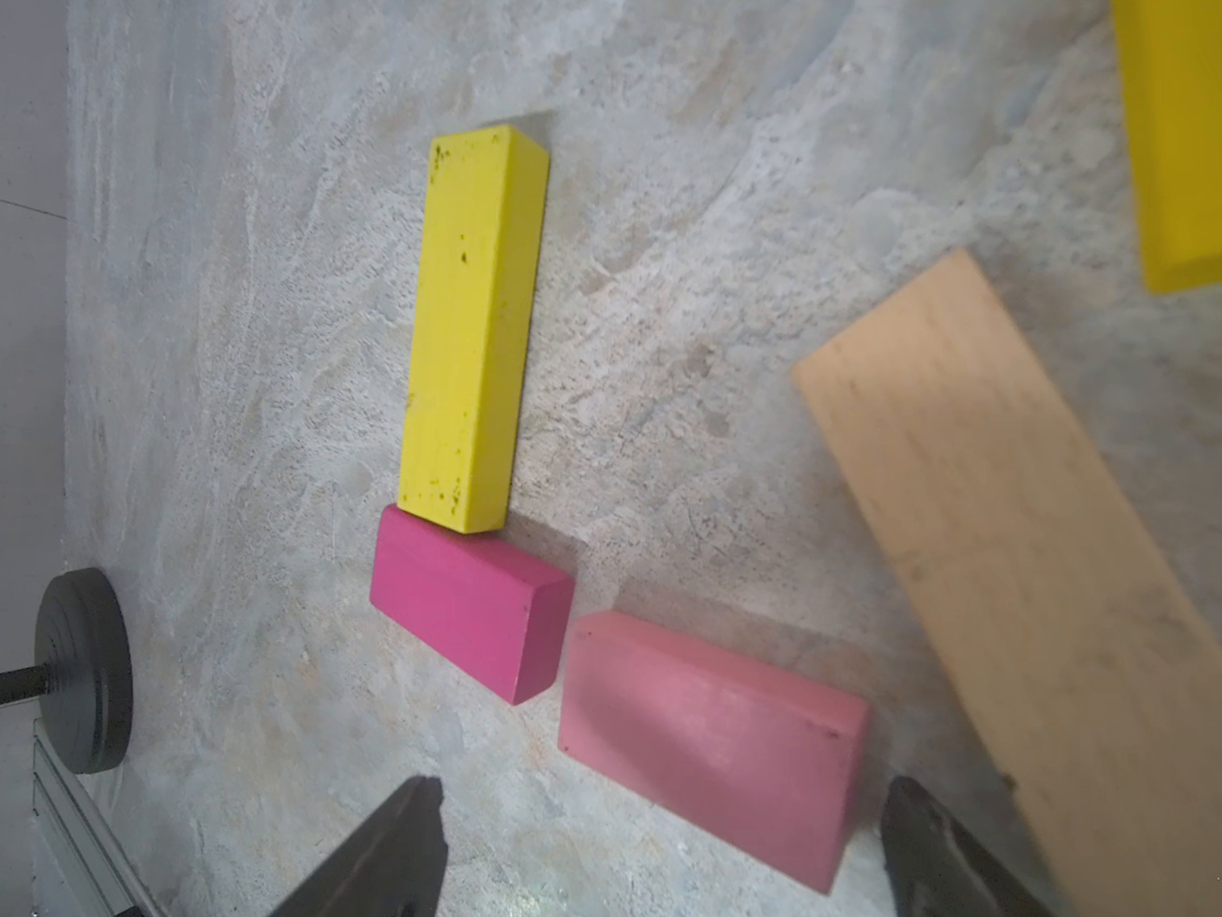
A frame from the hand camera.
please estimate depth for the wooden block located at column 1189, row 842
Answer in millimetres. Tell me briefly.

The camera is separated from the wooden block located at column 1189, row 842 by 68 millimetres.

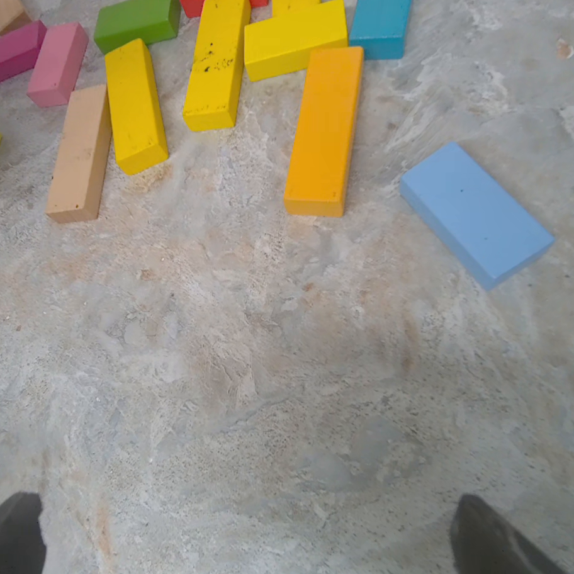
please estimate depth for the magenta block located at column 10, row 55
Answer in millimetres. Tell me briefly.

The camera is separated from the magenta block located at column 10, row 55 by 342 millimetres.

